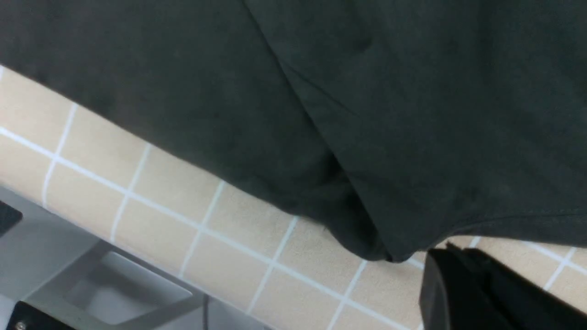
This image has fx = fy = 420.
The distance from the camera to the table cover at x=229, y=215 comes out to 10 inches.
The distance from the camera to the surface at x=84, y=122 comes out to 10 inches.
The surface at x=543, y=18 is at a depth of 8 inches.
Going straight from the surface at x=543, y=18 to the table cover at x=229, y=215 covers 8 inches.
